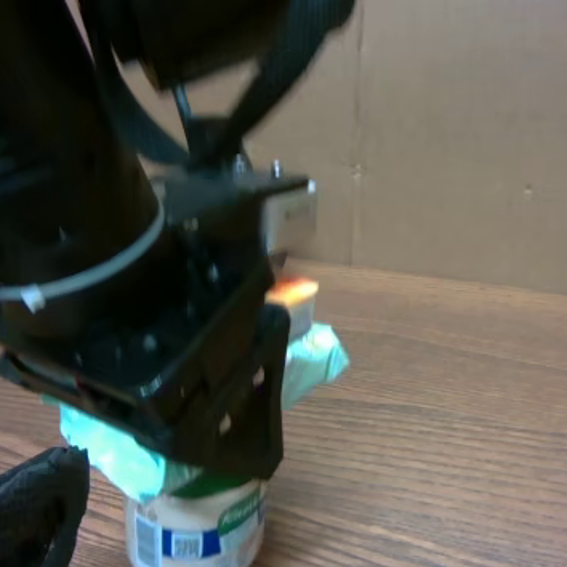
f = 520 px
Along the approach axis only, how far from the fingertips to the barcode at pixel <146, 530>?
That'd be 0.082 m.
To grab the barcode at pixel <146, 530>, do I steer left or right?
Hmm, left.
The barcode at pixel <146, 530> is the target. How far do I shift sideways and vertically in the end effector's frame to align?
Go 0.080 m left and 0.112 m down.
